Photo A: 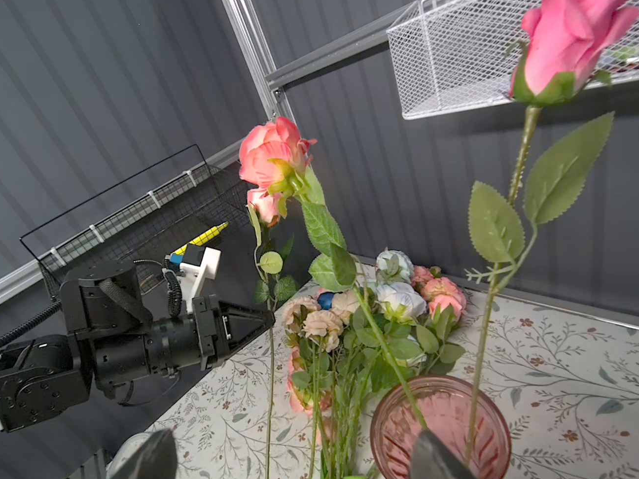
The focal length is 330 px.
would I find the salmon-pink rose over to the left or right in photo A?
right
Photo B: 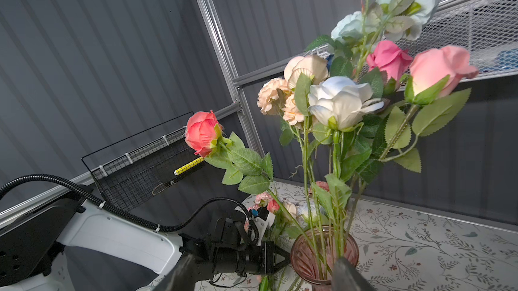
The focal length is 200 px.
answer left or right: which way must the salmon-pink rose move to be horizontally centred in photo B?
left
